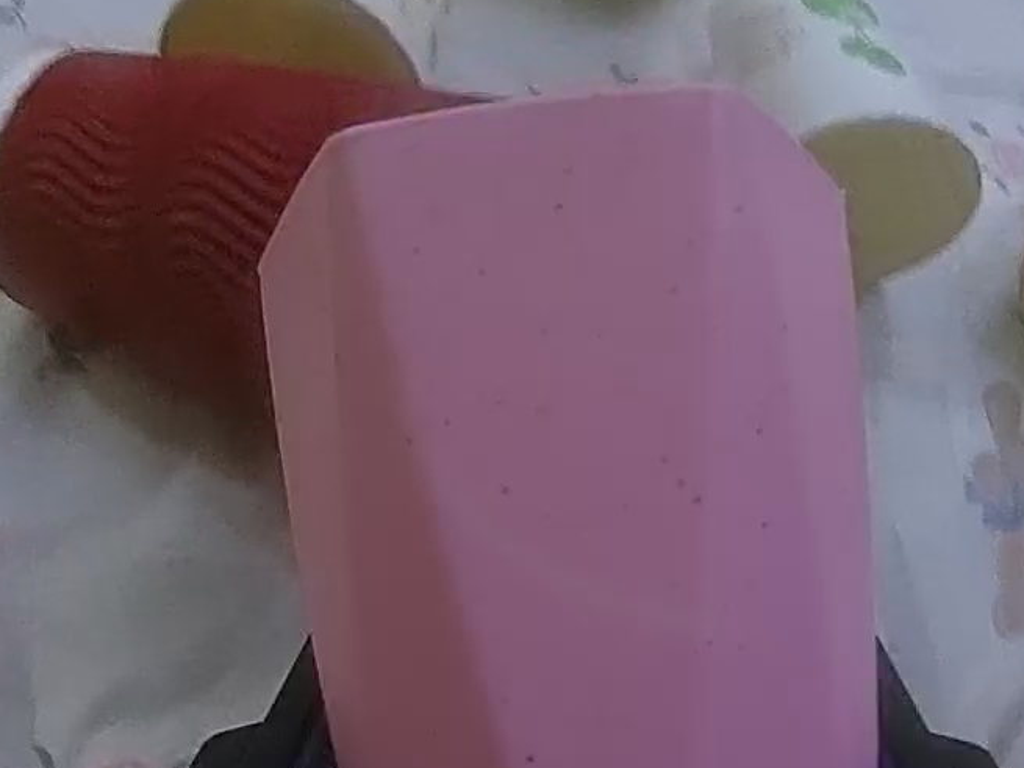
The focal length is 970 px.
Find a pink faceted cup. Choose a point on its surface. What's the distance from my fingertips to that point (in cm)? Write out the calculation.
Where the fingertips would meet: pixel (591, 657), depth: about 13.1 cm
Pink faceted cup: pixel (588, 593), depth: about 7.6 cm
Ahead = object depth - fingertip depth = 7.6 - 13.1 = -5.5 cm
Right of the fingertips: about 0.0 cm
Down from the fingertips: about -2.0 cm
Total distance = sqrt(ahead^2 + right^2 + down^2) = sqrt((-5.5)^2 + 0.0^2 + (-2.0)^2) = 5.9 cm
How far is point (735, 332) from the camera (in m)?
0.080
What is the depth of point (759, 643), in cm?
7.9
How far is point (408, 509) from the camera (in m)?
0.078
